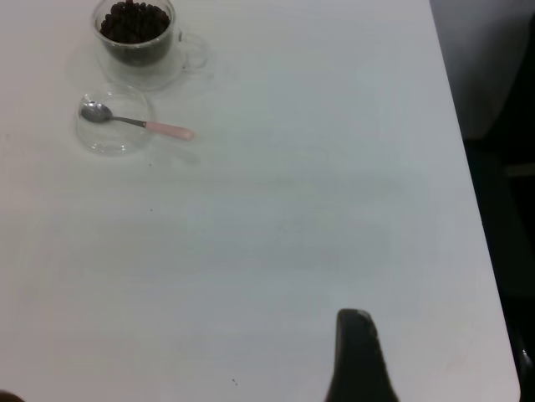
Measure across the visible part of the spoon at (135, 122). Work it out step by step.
True size ≈ 12.6 cm
Endpoints: (81, 109), (192, 137)
Size in the image = √((192 − 81)² + (137 − 109)²) = 114 px
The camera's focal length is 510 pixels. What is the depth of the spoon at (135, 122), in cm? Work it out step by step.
Depth = focal length × true size ÷ size in the image = 510 × 12.6 ÷ 114 = 56.4 cm
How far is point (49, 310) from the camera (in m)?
0.456
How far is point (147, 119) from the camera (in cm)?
56.0
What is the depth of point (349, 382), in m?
0.091
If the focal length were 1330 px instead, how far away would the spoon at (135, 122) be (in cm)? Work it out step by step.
Depth = focal length × true size ÷ size in the image = 1330 × 12.6 ÷ 114 = 147.0 cm
